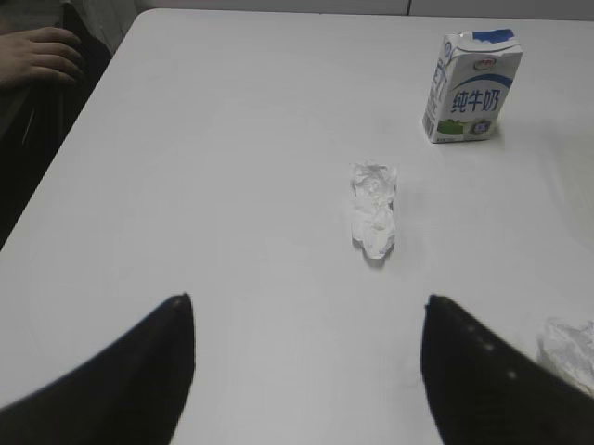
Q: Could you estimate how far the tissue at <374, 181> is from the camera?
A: 41.6 centimetres
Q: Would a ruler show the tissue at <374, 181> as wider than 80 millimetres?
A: No
